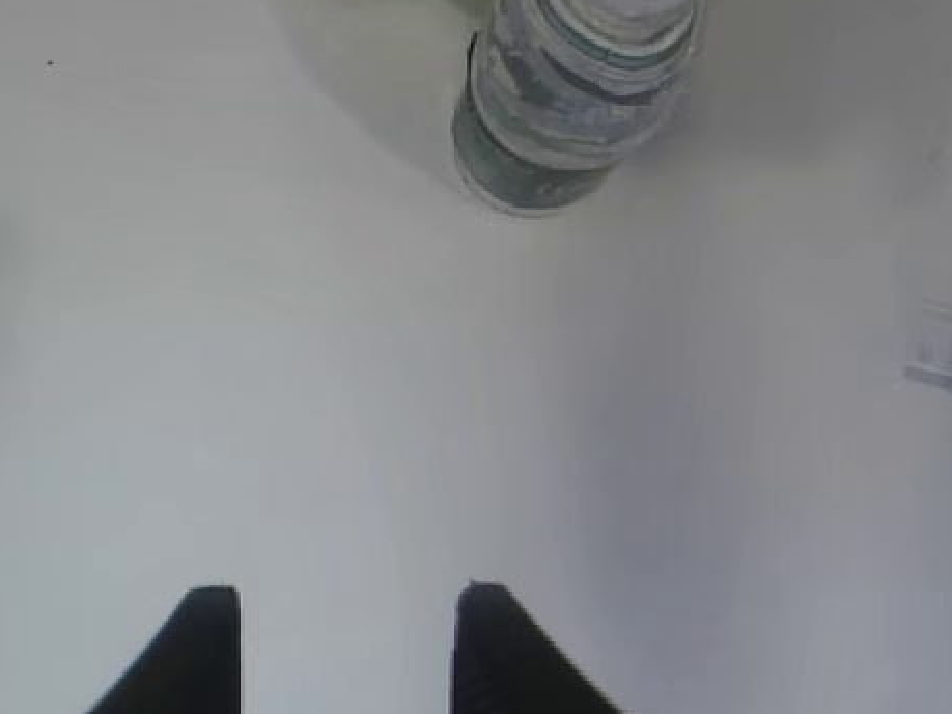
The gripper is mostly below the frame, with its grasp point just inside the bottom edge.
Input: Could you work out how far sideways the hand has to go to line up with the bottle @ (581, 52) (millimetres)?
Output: Probably 59 millimetres right.
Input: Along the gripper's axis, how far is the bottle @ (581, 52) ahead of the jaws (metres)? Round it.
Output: Estimated 0.17 metres.
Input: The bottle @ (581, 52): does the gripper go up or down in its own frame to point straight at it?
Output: Shift up.
